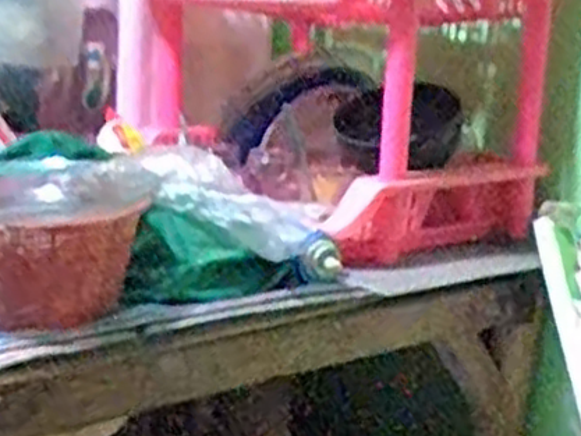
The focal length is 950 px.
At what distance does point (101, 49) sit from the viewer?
1.295 m

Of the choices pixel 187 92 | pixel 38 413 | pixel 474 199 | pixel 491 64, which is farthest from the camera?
pixel 187 92

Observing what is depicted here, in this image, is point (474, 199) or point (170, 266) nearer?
point (170, 266)

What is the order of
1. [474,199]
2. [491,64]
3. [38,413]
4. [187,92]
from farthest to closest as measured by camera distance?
1. [187,92]
2. [491,64]
3. [474,199]
4. [38,413]

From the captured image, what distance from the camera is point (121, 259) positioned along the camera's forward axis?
2.830 feet

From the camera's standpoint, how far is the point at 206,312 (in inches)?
33.15

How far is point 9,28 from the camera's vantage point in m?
1.218

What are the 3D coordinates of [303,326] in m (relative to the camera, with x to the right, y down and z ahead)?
(0.012, 0.101, 0.895)

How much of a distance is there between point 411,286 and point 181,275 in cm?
24.0

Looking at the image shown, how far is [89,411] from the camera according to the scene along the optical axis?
2.509ft

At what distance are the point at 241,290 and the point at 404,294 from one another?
167 millimetres

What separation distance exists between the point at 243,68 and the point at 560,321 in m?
0.633

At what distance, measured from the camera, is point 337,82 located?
1194 millimetres

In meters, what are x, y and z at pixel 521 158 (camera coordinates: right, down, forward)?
(0.274, -0.071, 1.108)

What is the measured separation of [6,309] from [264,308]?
0.220 meters

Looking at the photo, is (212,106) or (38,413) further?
(212,106)

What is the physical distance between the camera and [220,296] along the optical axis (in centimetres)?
87.3

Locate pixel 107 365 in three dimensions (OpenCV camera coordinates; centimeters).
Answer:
(-14.2, 11.6, 77.0)

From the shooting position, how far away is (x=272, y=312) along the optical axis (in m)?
0.877

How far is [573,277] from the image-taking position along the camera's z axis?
1.017m

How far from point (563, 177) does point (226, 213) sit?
0.444 m

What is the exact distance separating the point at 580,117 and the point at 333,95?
12.10 inches
